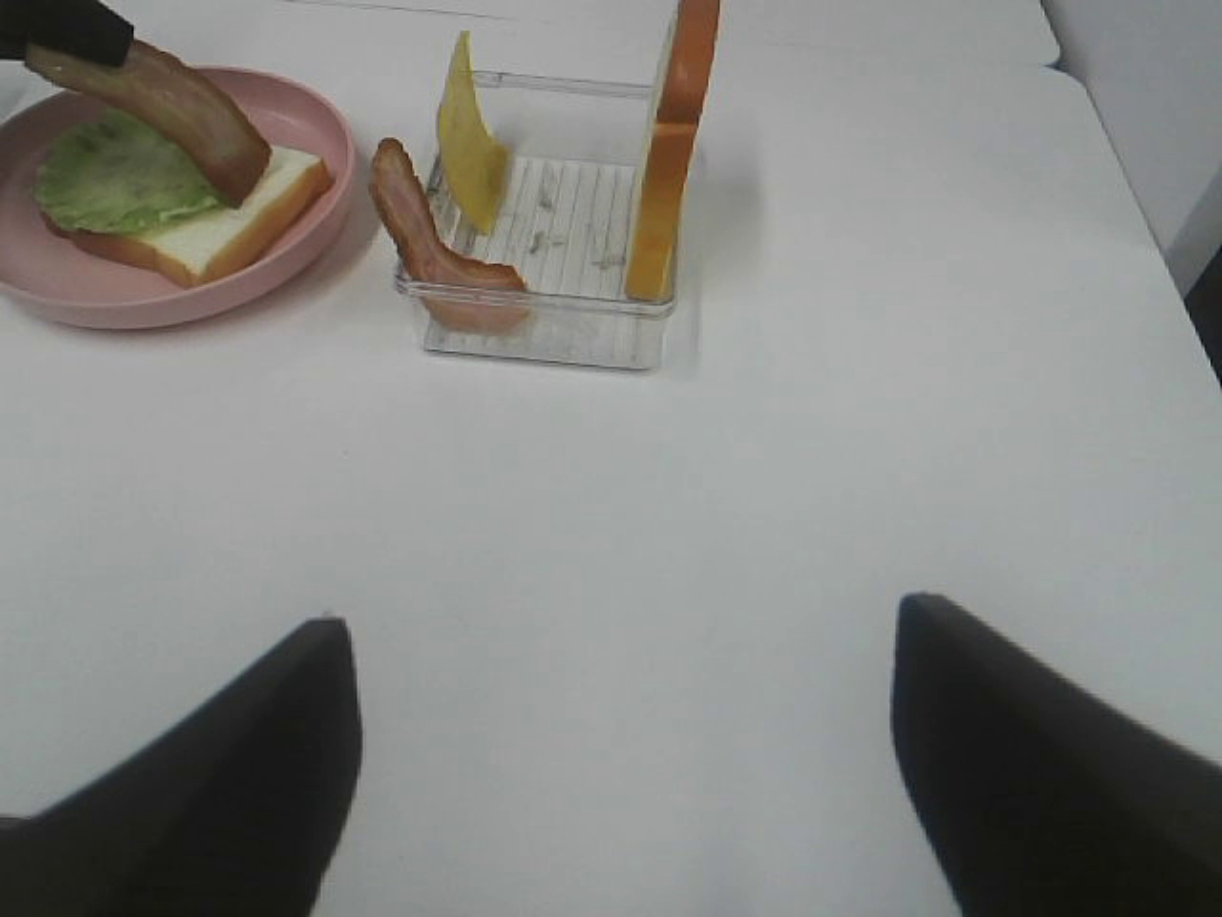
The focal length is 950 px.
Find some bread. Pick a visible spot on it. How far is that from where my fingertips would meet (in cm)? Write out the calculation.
Where the fingertips would meet: at (614, 672), depth: about 12.0 cm
Bread: at (210, 247), depth: about 48.0 cm
Forward = object depth - fingertip depth = 48.0 - 12.0 = 36.0 cm
Right of the fingertips: about -20.1 cm
Down from the fingertips: about -11.9 cm
Straight-line distance = sqrt(forward^2 + right^2 + down^2) = sqrt(36.0^2 + (-20.1)^2 + (-11.9)^2) = 42.9 cm
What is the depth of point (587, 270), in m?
0.517
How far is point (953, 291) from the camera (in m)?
0.518
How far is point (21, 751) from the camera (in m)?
0.339
